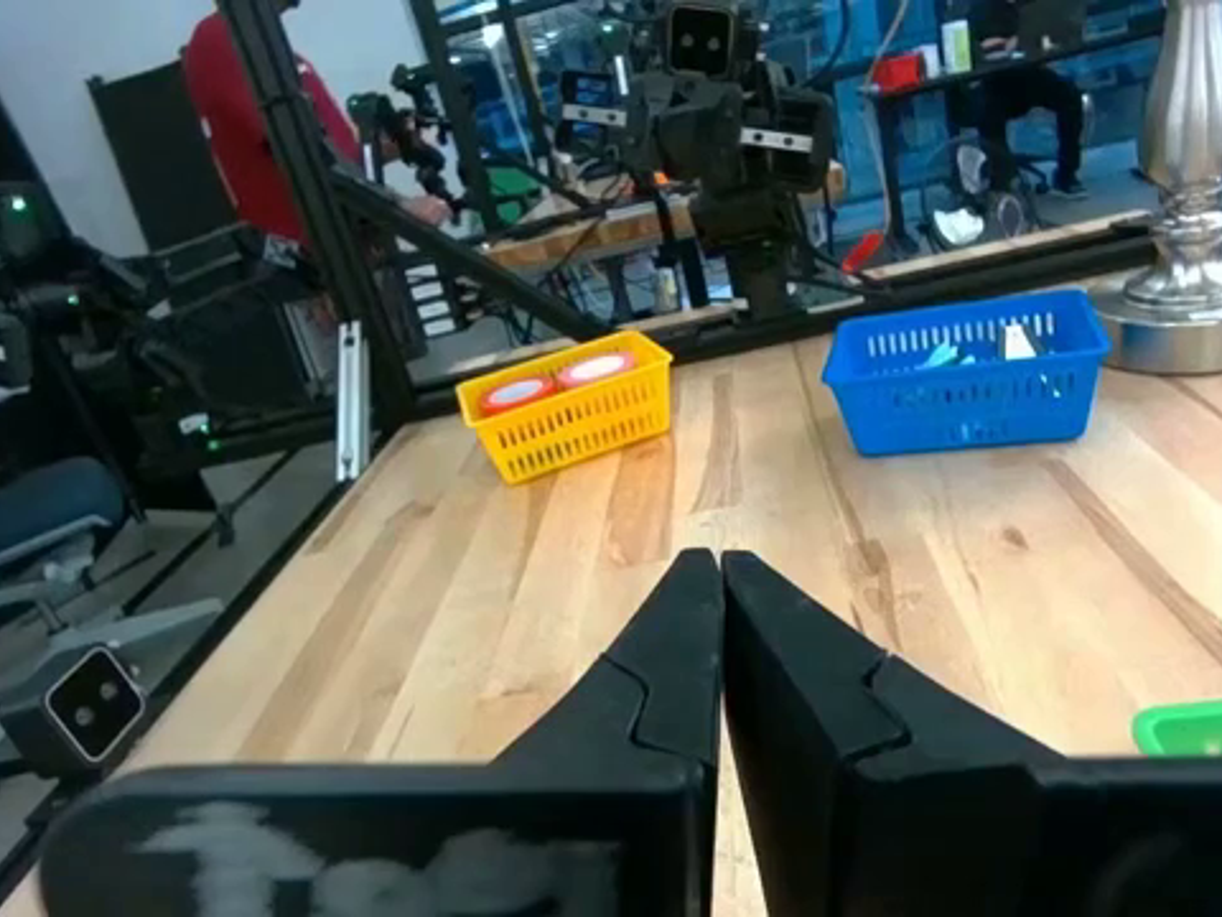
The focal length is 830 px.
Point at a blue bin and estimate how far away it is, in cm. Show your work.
Location: (917, 408)
Endpoints: (829, 386), (1097, 362)
Span in the image = sqrt((1097 - 829)^2 + (386 - 362)^2) = 269 px
Real span: about 14.1 cm
Depth = focal length * real span / span in the image = 830 * 14.1 / 269 = 43.5 cm
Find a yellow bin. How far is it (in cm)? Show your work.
Location: (612, 411)
Endpoints: (481, 436), (669, 373)
Span in the image = sqrt((669 - 481)^2 + (436 - 373)^2) = 198 px
Real span: about 14.0 cm
Depth = focal length * real span / span in the image = 830 * 14.0 / 198 = 58.7 cm
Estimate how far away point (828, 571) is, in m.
0.407
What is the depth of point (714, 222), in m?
0.702
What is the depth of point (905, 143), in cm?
443.0
